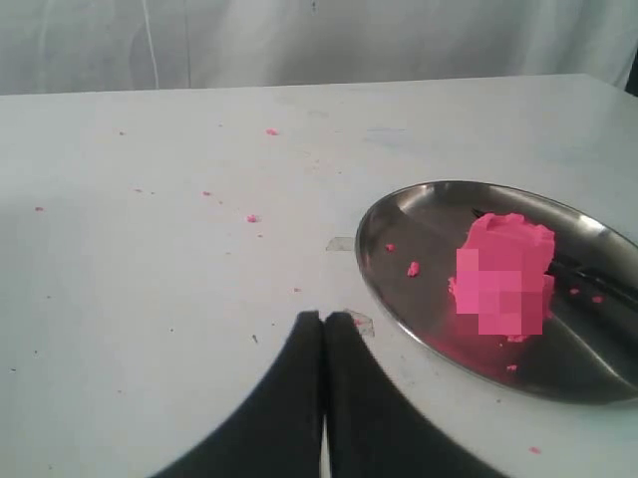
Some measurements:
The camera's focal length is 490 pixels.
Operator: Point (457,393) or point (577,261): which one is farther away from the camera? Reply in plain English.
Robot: In this photo, of point (457,393) and point (577,261), the more distant one is point (577,261).
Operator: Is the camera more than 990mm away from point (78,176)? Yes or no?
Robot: No.
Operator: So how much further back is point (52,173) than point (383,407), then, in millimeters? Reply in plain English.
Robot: The distance from the camera to point (52,173) minus the distance to point (383,407) comes out to 403mm.
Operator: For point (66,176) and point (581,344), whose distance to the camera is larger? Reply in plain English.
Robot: Between point (66,176) and point (581,344), the object deeper in the scene is point (66,176).
